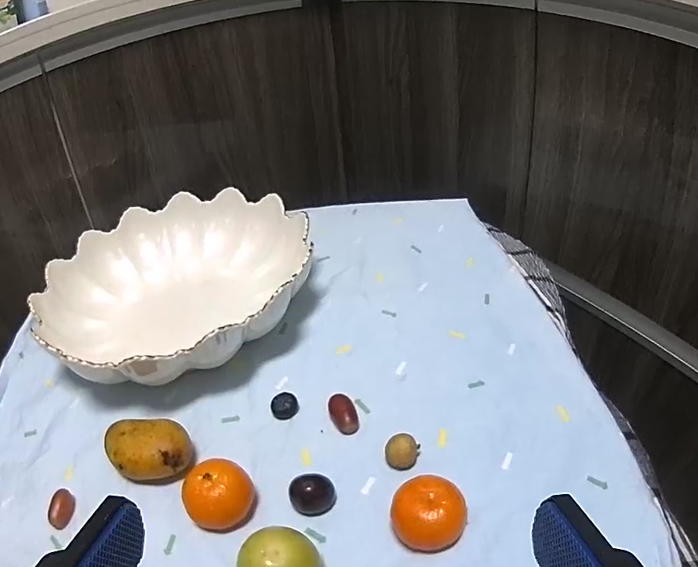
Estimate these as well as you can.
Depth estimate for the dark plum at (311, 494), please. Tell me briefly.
Close to 27.4 cm.
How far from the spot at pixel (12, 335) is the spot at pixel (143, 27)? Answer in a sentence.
I get 48.0 cm.
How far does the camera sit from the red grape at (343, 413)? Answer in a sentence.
I'd estimate 33.6 cm.
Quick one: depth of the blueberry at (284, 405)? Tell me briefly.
Estimated at 35.0 cm.
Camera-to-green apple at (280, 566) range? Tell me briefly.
About 21.8 cm.
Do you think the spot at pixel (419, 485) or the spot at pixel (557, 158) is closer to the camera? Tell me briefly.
Should be the spot at pixel (419, 485).
